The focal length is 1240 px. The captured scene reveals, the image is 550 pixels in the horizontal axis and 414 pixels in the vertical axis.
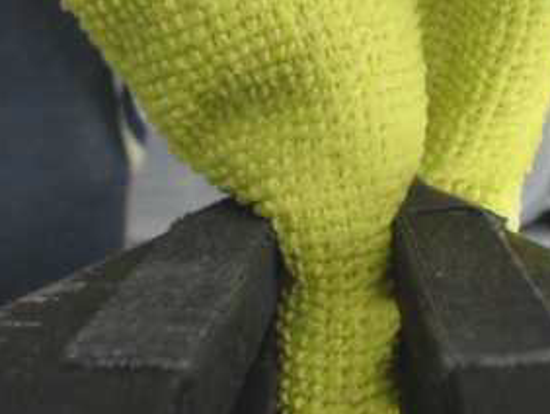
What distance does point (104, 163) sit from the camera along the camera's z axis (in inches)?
13.07

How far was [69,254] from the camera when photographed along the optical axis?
0.334 metres

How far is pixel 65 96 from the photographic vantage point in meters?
0.328

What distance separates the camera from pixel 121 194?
336mm

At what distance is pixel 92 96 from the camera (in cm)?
32.9

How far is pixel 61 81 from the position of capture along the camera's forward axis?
327mm
